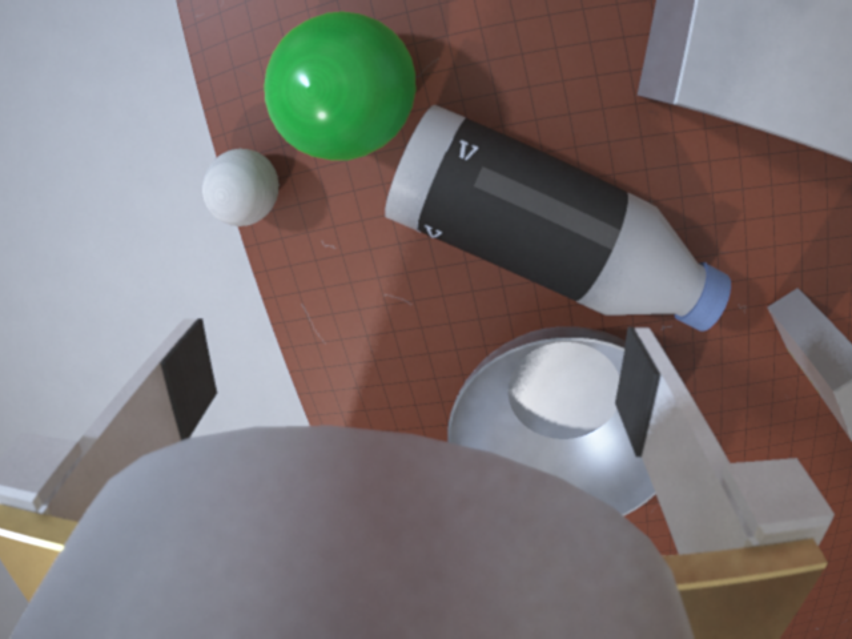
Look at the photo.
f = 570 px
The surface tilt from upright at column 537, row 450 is 43°.
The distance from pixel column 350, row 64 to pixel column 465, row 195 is 6.9cm.
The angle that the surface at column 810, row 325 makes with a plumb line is 0°.
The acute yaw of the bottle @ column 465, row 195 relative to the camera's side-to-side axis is 21°.
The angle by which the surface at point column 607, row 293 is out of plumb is 65°.
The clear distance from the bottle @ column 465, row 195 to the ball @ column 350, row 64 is 0.8cm.
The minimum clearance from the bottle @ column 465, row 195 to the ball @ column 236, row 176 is 6.3cm.
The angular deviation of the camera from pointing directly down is 27°.
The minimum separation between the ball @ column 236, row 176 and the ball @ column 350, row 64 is 2.7cm.
